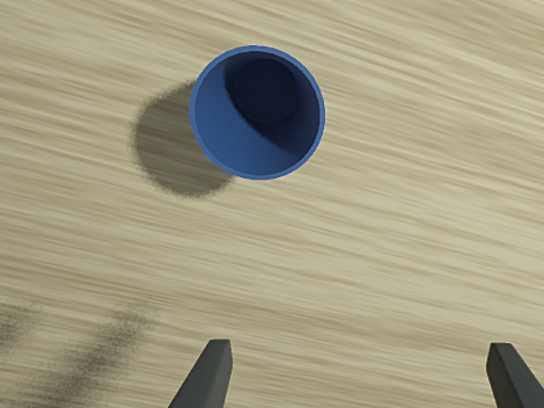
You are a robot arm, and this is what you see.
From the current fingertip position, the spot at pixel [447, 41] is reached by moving 7.5 centimeters right, 2.8 centimeters up and 29.0 centimeters forward.
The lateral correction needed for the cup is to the left.
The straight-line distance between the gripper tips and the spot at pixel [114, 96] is 31.5 centimeters.
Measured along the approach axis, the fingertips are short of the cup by 26.6 centimeters.
